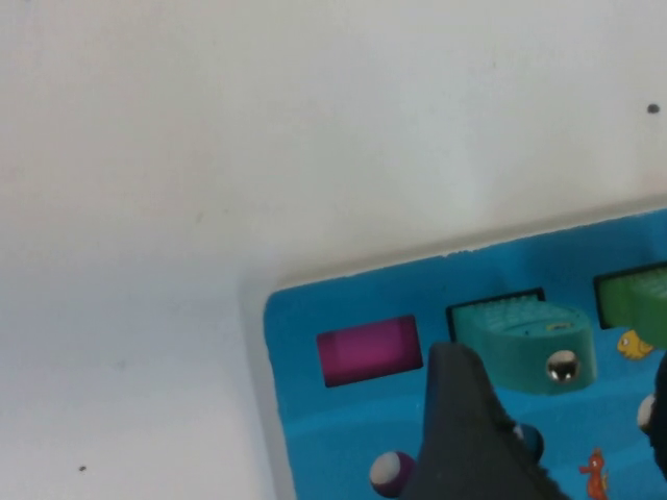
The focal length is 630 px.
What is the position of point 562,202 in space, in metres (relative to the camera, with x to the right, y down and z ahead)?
(0.059, -0.014, 0.167)

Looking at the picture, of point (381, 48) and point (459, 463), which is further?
point (381, 48)

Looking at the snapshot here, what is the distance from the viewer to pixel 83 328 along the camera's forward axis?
0.163 metres

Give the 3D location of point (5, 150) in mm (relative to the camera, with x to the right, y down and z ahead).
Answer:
(-82, -26, 158)

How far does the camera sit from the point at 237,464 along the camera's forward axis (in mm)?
169

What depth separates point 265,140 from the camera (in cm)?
16.2

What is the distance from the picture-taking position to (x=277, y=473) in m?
0.170

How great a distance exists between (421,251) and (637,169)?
0.198 feet

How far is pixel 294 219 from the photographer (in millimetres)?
164

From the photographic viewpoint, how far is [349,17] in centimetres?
16.0

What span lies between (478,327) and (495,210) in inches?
1.55

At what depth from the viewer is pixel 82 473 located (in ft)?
0.547

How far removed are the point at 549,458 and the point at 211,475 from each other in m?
0.089

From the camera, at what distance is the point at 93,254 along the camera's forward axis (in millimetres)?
162

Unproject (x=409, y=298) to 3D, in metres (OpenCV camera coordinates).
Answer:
(0.019, 0.011, 0.160)

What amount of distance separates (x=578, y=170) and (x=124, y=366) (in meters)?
0.129

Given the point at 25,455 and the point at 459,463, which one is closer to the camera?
the point at 459,463

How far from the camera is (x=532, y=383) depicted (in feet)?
0.415

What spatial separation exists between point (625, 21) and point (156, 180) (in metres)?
0.126

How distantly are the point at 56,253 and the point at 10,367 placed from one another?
0.032m
